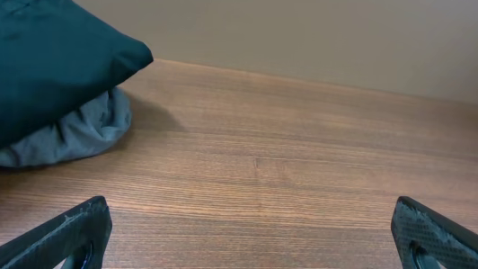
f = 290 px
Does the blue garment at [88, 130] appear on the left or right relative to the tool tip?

left

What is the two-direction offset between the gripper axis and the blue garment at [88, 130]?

17.2cm to the left, 8.2cm down

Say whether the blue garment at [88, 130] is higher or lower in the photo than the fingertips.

higher

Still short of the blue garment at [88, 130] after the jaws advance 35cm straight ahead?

no

